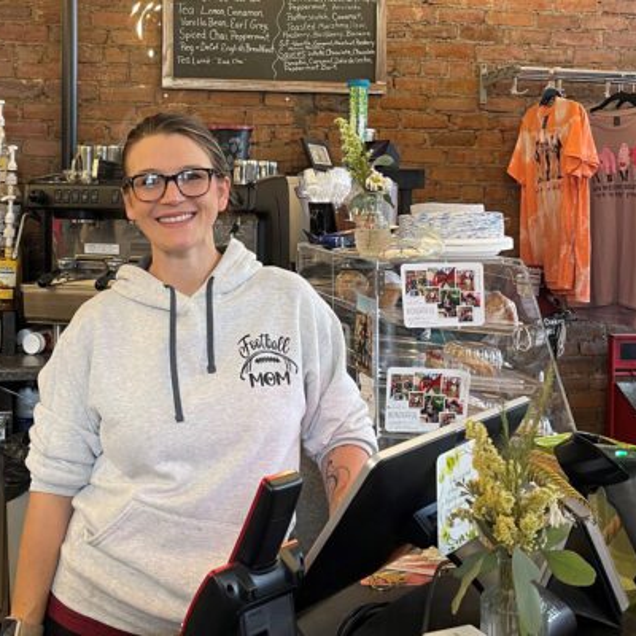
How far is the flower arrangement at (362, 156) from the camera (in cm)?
208.8
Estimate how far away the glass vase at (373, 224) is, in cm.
206.8
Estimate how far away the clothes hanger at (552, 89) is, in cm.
373.0
